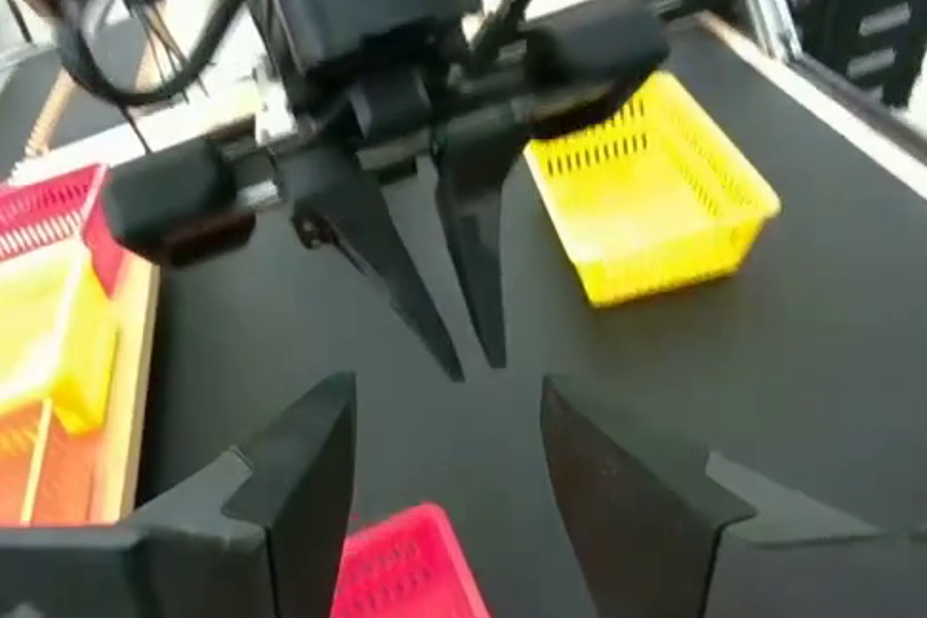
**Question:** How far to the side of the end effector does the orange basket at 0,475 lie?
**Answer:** 23 cm to the left, roughly.

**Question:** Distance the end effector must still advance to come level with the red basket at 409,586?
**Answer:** About 12 cm.

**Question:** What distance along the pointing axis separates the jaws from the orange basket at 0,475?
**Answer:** I'd say 19 cm.

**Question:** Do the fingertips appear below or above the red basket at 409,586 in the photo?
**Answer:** In the photo, the fingertips are above the red basket at 409,586.

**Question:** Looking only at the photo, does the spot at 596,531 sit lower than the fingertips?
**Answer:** Yes.

